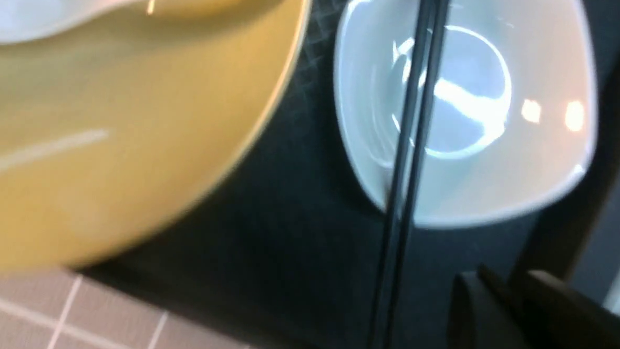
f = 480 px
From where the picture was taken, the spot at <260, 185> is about 10.2 inches away.
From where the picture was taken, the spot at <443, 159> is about 10.5 inches away.
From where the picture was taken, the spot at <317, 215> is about 10.4 inches away.
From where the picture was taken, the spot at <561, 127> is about 9.7 inches away.
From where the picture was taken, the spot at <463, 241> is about 10.7 inches away.
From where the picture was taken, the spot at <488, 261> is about 10.8 inches away.
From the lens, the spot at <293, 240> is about 10.3 inches away.
